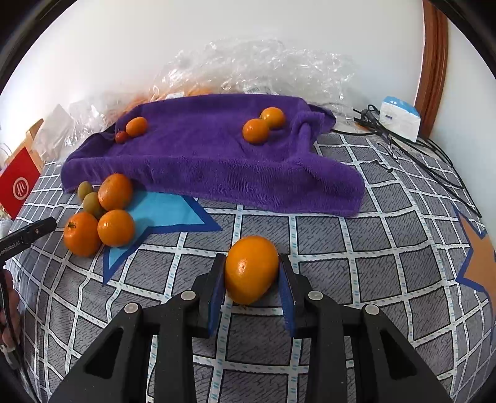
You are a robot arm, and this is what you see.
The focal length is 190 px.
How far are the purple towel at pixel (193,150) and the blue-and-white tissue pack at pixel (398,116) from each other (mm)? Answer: Straight line: 368 mm.
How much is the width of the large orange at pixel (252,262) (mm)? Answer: Probably around 29 mm.
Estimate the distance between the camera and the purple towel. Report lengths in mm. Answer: The camera is 215 mm from the purple towel.
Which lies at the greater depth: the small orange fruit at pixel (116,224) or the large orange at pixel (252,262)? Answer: The small orange fruit is further.
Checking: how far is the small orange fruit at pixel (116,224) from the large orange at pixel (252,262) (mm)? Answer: approx 114 mm
